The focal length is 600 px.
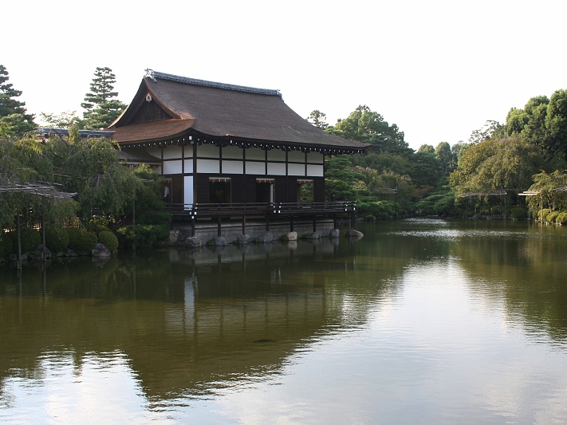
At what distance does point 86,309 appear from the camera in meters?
11.8

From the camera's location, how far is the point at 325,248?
23727 mm

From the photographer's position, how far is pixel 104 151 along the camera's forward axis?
2054 cm

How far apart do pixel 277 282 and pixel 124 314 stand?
185 inches

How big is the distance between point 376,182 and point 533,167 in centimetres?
1221

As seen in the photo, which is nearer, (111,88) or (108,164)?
(108,164)

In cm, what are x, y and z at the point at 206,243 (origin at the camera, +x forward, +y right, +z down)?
(2401, -304, 123)

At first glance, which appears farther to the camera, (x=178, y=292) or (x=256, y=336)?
(x=178, y=292)

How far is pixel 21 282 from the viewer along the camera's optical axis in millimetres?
14811

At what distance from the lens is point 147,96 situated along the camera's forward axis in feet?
91.5

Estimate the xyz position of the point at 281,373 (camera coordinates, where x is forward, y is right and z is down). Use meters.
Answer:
(7.97, -0.02, 2.12)

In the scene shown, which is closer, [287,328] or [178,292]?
[287,328]

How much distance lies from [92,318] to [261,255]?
10363 mm

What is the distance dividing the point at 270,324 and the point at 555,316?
5.27m

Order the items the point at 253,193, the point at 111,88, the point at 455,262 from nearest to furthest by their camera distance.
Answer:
the point at 455,262 → the point at 253,193 → the point at 111,88

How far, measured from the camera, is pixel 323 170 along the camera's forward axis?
29819mm

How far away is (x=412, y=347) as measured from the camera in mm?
9140

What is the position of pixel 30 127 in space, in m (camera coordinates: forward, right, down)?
(34.63, -14.45, -4.88)

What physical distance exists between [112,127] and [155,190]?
26.4 ft

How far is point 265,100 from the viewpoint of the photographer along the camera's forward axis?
32.4 metres

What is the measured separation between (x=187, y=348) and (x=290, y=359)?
1.62 m

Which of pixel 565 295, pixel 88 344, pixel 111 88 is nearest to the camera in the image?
pixel 88 344

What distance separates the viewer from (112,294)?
528 inches
